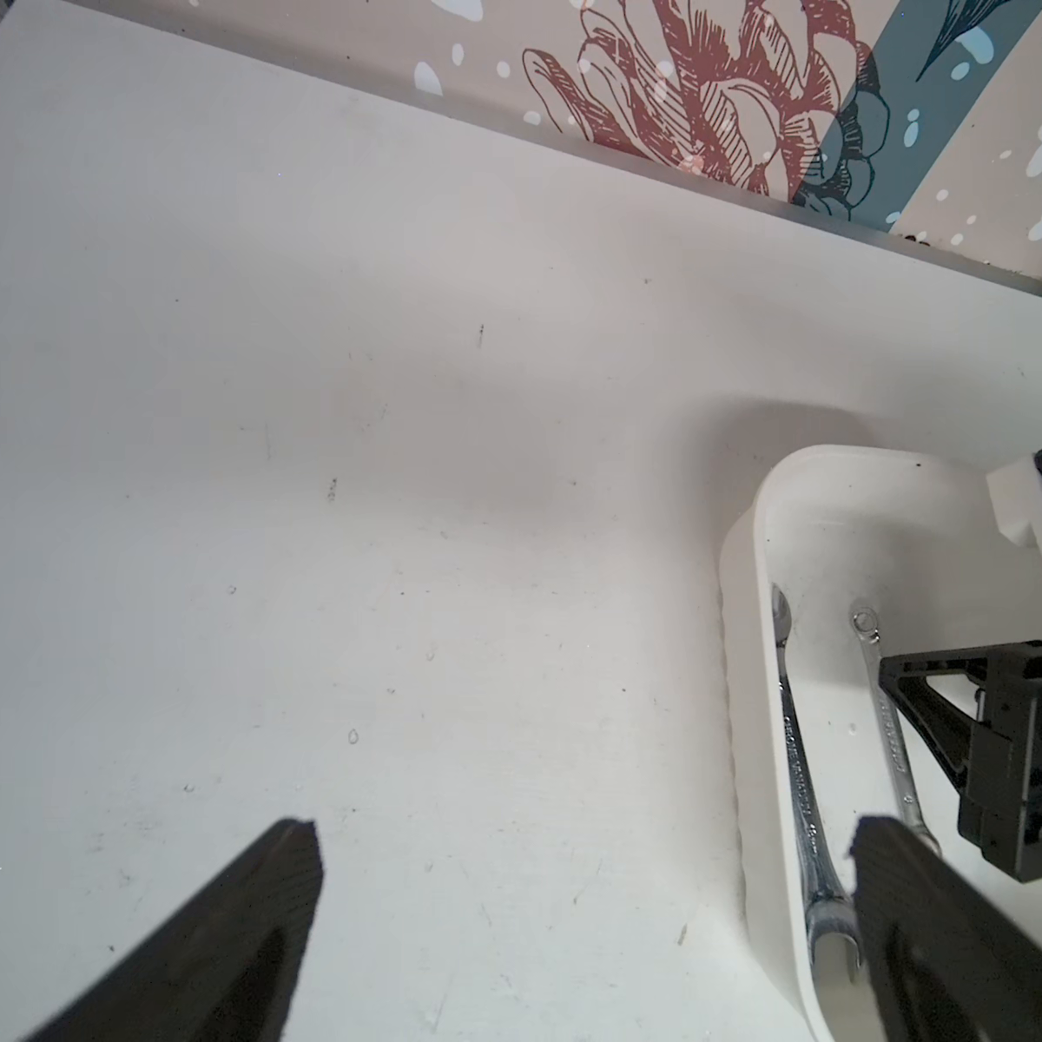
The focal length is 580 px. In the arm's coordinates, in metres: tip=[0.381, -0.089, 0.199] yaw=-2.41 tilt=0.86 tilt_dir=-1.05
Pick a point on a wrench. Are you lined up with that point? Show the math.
Wrench: at (833, 920)
Going straight down, the gripper lands at: (490, 783)
Offset right in the picture: about 0.165 m
Offset up in the picture: about -0.058 m
Picture right, in the arm's axes = (cos(yaw), sin(yaw)) = (cos(-2.41), sin(-2.41)) = (-0.744, -0.668)
Picture up, in the arm's axes = (-sin(yaw), cos(yaw)) = (0.668, -0.744)
Move = offset right * picture right + offset up * picture up = 0.165 * (-0.744, -0.668) + (-0.058) * (0.668, -0.744) = (-0.162, -0.067) m
New position = tip + move = (0.381, -0.089) + (-0.162, -0.067) = (0.219, -0.156) m
Distance to move = sqrt((-0.162)^2 + (-0.067)^2) = 0.175 m
Lined up (within 0.02 m)? 0.175 >= 0.02, so no
